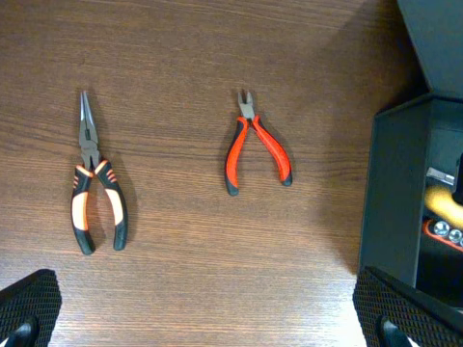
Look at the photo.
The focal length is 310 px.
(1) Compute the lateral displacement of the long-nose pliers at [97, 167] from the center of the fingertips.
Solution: 11.1 centimeters to the left
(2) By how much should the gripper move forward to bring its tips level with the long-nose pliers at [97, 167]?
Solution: 21.3 centimeters
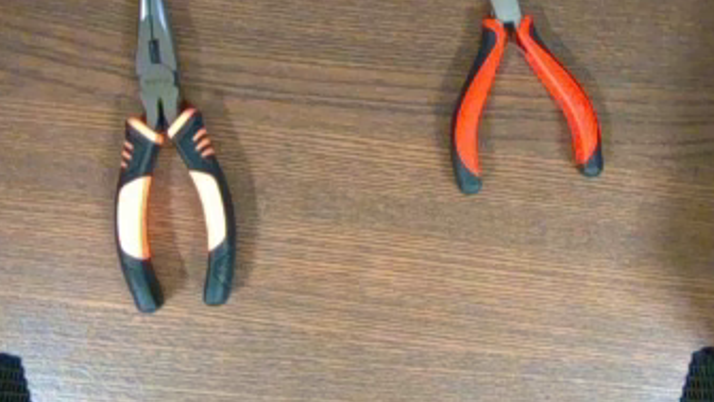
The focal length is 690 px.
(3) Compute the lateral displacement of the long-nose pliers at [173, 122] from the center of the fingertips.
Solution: 8.6 centimeters to the left
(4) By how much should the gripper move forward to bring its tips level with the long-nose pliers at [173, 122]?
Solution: 21.9 centimeters
